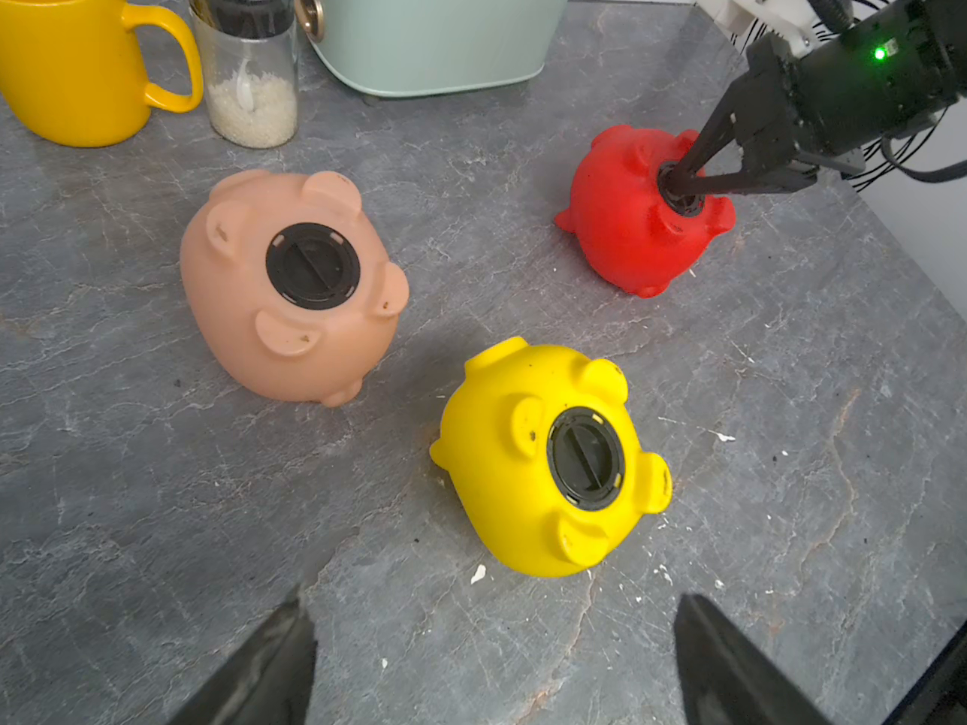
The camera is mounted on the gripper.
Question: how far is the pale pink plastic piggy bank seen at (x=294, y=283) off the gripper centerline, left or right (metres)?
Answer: 0.094 metres to the left

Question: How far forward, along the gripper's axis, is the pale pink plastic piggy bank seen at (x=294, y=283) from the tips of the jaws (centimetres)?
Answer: 16.3 centimetres

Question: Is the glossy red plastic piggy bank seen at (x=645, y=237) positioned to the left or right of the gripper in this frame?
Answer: right

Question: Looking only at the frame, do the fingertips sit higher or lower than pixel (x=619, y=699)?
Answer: higher

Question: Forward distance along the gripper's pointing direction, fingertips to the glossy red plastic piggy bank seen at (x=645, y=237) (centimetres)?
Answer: 29.2 centimetres

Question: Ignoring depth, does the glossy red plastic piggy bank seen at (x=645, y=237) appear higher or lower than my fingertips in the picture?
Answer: higher

